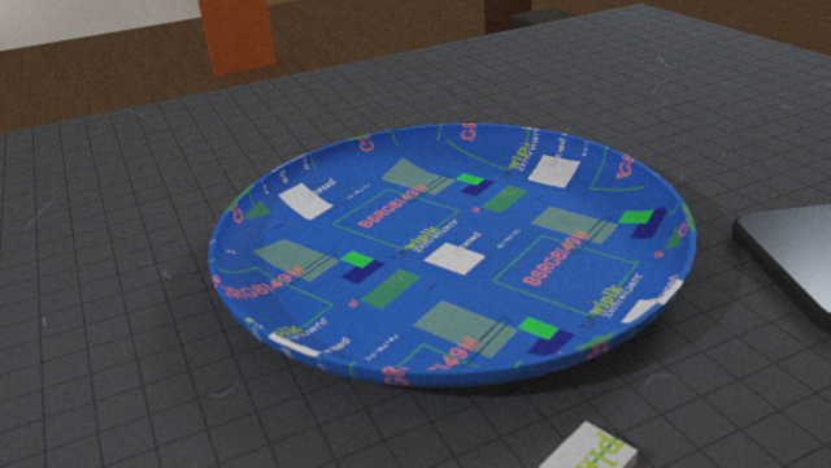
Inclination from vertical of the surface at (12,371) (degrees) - 90 deg
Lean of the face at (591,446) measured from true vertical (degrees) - 90 deg
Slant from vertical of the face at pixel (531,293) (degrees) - 90 deg
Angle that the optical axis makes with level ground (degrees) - 31 deg
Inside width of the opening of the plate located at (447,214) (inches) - 7 in
